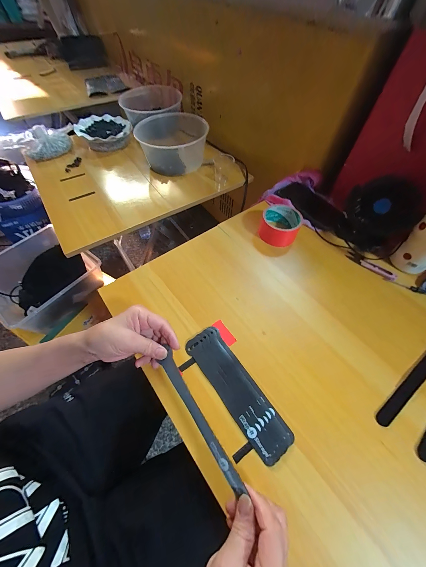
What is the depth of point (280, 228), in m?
0.464
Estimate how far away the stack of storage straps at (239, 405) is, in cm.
33.4
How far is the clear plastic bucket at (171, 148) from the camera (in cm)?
72.9
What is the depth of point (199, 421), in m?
0.269
